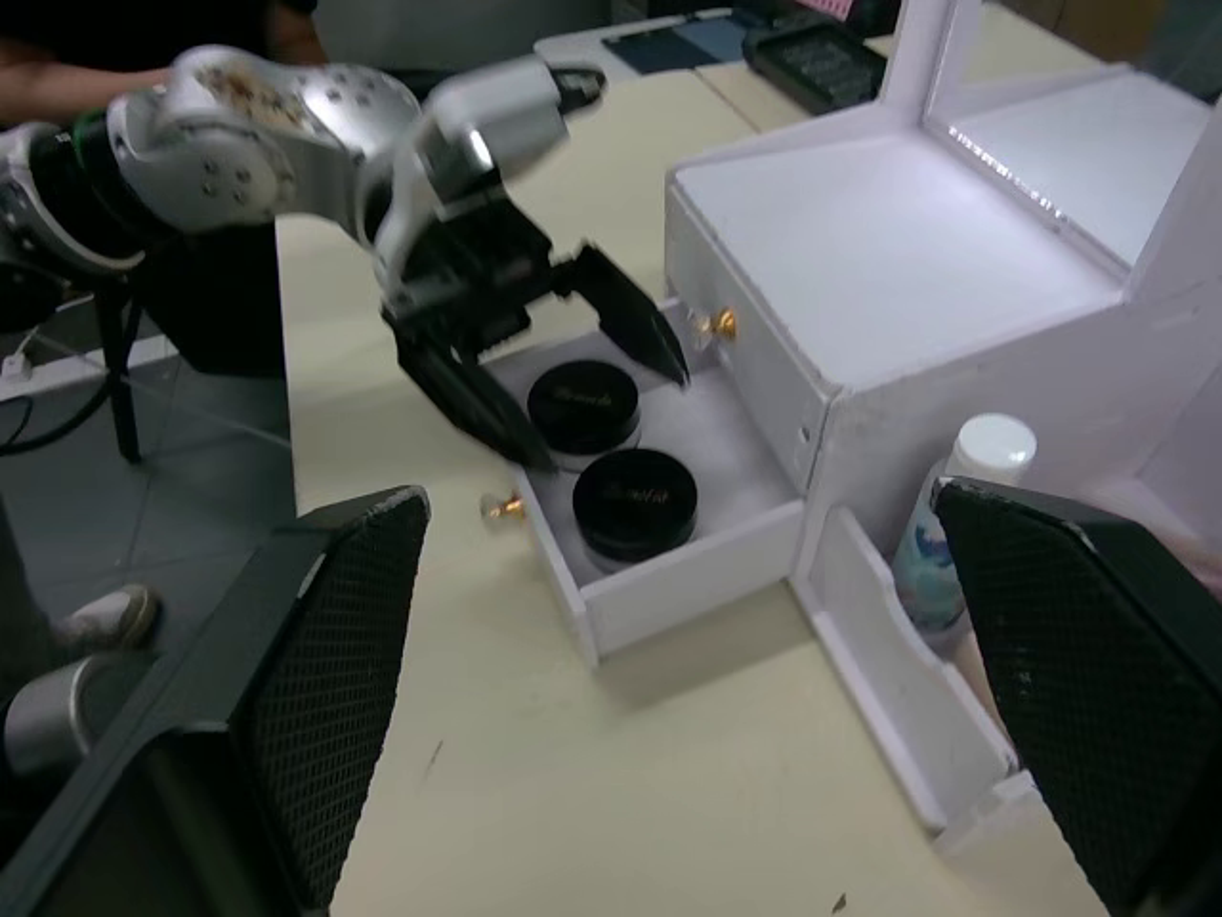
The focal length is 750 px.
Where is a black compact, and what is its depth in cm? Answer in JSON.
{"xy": [634, 497], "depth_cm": 30.3}
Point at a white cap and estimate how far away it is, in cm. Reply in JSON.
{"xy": [995, 444], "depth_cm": 22.3}
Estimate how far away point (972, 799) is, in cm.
23.0
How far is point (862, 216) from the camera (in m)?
0.30
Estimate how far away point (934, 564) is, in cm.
25.7
